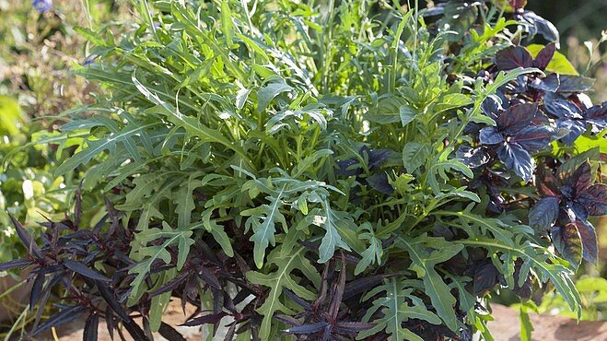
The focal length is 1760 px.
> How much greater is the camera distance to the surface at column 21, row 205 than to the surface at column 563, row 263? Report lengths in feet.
About 0.9 feet.
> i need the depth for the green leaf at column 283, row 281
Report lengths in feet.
About 5.1 feet.
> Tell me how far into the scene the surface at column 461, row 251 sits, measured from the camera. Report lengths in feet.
About 5.3 feet.
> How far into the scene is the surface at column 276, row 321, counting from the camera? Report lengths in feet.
About 5.1 feet.
